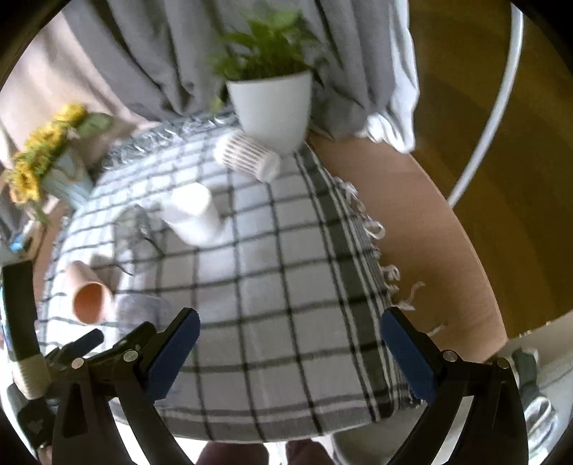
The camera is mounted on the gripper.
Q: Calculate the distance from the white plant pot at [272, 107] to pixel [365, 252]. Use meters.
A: roughly 0.251 m
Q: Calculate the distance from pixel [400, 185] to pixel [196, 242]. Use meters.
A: roughly 0.334 m
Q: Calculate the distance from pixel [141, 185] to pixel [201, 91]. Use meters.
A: roughly 0.243 m
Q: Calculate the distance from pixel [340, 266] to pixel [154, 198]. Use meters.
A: roughly 0.351 m
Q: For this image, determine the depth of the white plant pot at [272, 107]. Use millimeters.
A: roughly 289 mm
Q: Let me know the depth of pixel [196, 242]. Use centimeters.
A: roughly 27.9 cm
